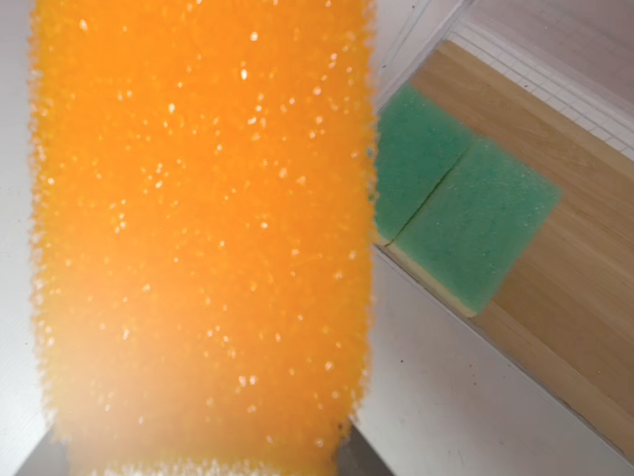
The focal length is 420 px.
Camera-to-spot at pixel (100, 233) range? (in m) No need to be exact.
0.08m.
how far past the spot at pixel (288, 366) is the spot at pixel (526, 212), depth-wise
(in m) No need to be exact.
0.27m.
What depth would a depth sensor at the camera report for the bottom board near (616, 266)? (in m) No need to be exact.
0.39m.
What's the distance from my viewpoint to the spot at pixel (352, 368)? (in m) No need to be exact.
0.09m.
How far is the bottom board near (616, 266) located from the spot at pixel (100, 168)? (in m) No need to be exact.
0.40m.
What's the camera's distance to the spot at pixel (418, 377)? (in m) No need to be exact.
0.35m.
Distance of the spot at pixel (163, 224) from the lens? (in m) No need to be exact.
0.08m.
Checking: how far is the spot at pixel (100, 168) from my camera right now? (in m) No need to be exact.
0.08m.
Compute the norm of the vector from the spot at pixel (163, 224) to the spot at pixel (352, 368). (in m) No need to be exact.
0.05m.
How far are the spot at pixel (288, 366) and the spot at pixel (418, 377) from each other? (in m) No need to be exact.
0.28m.
